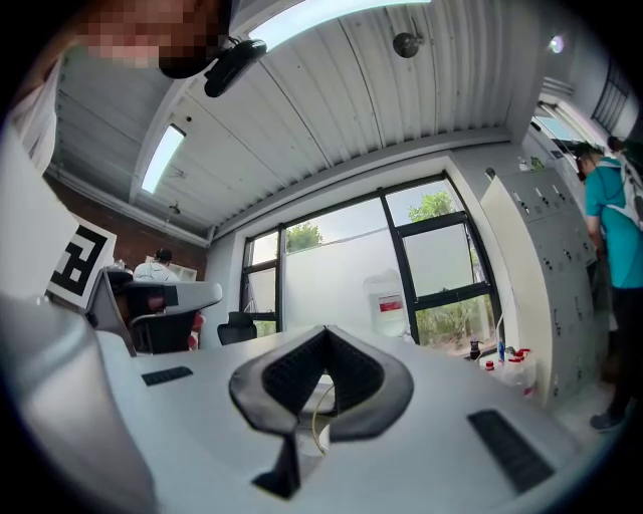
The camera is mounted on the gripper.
[request] Checking: how far is the spot at (423, 317) from my camera right now? (in meters)
[reply] About 1.29m
[request] Checking: how far is the spot at (413, 168) from my camera right now? (in meters)
[reply] About 1.52m
[request] Checking: how far is the spot at (242, 272) from my camera right now? (in meters)
[reply] About 2.65m
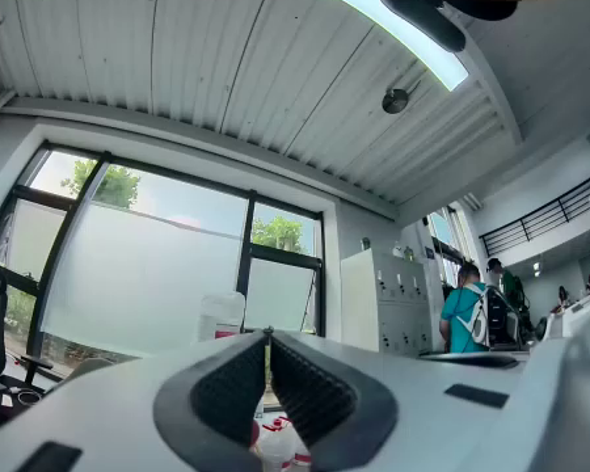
[request] Checking: how far is the spot at (96, 300) from my camera right now? (in meters)
[reply] About 1.08m
[request] Checking: how far is the spot at (262, 123) from my camera right now? (in meters)
[reply] About 1.69m
[request] Checking: how far is the spot at (245, 123) from my camera right now? (in meters)
[reply] About 1.68m
